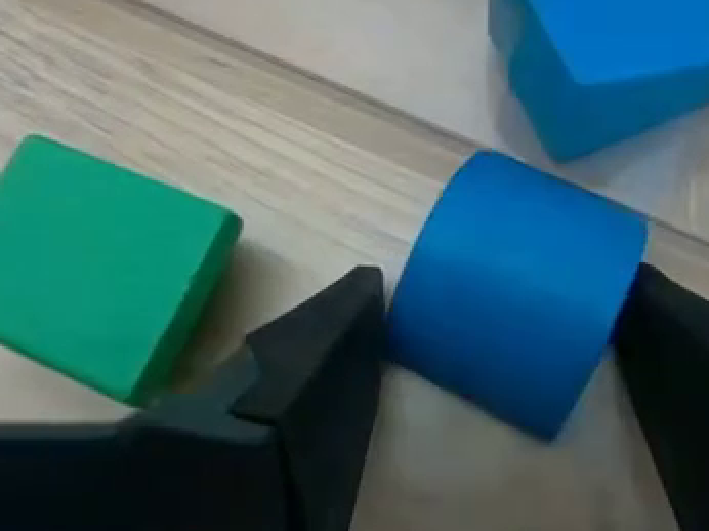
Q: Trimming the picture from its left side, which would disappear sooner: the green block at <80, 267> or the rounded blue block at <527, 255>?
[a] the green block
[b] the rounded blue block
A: a
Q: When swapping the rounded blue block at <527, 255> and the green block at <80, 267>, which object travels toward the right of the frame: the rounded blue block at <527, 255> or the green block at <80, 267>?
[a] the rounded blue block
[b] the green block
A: b
